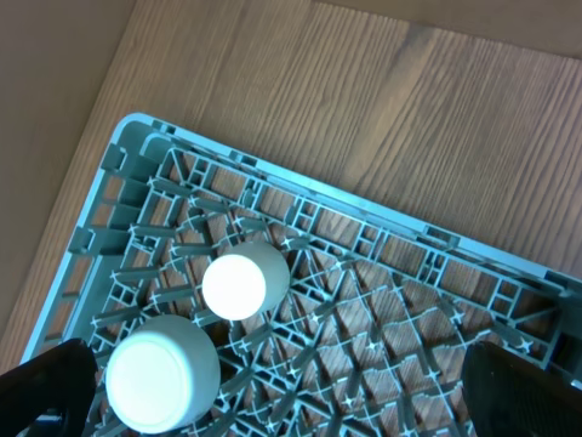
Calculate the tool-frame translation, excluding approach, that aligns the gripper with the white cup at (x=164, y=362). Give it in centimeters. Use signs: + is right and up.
-11, -22
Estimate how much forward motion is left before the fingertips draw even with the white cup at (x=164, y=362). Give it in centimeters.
22
